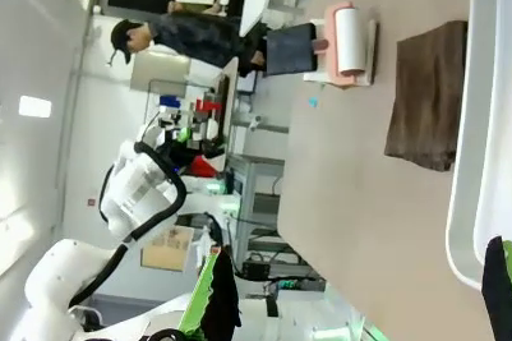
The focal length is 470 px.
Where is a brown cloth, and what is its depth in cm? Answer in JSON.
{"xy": [421, 136], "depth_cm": 53.9}
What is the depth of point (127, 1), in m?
6.130
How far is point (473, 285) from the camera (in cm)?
38.5
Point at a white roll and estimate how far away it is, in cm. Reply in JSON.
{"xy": [351, 55], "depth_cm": 70.0}
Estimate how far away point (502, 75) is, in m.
0.420
